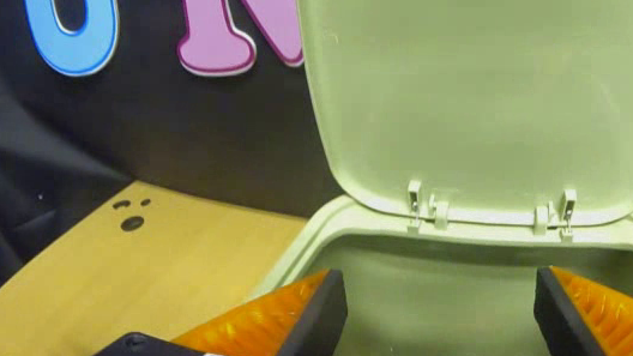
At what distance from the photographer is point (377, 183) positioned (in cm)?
22.4

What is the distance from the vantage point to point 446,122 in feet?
0.588

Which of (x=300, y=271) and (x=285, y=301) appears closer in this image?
(x=285, y=301)

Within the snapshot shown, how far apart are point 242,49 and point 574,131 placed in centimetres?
35.0

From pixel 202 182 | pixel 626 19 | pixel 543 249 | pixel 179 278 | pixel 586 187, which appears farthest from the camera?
pixel 202 182

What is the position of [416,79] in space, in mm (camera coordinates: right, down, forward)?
(46, -52, 171)

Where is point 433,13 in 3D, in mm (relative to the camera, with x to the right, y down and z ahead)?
(48, -80, 147)

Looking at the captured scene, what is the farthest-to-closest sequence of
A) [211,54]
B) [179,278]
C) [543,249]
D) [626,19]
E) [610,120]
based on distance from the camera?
[179,278], [211,54], [543,249], [610,120], [626,19]

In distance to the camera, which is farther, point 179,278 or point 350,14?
point 179,278

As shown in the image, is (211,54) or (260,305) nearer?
(260,305)

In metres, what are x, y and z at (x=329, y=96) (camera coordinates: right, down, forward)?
(0.006, -0.048, 0.197)

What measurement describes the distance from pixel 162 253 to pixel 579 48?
0.701 meters

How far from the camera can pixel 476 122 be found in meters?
0.172

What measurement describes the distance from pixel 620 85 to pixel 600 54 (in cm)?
2.0

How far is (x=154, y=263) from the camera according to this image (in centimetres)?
63.3

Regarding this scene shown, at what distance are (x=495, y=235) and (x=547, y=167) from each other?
0.176ft

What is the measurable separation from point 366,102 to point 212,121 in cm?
37.6

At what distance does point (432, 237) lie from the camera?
0.696 feet

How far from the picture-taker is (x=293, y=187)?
1.908 ft

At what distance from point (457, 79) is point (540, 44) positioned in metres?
0.043

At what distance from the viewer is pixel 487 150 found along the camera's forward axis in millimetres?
179

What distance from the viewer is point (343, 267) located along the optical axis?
24.8 centimetres

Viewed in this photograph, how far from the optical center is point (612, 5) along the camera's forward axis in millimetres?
107
